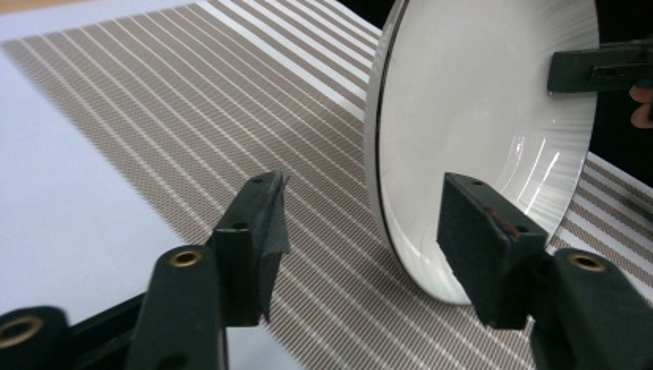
Input: What's the distance from my viewpoint to the striped placemat @ <190, 113> in inches?
Output: 9.0 inches
Input: What's the distance from my viewpoint to pixel <103, 286> in inches?
Output: 6.0 inches
Input: What's the distance from my viewpoint to pixel <152, 57> in inches?
Output: 10.1 inches
Input: What's the distance from my viewpoint to pixel <525, 86> in inches?
Output: 8.1 inches
Input: What's the distance from my viewpoint to pixel <100, 162> in inches?
Output: 7.6 inches
Input: What's the distance from my viewpoint to pixel <122, 179> in inches?
Output: 7.4 inches
Input: I'd like the distance from the camera to pixel <225, 249>. Use inches.
Output: 2.8 inches
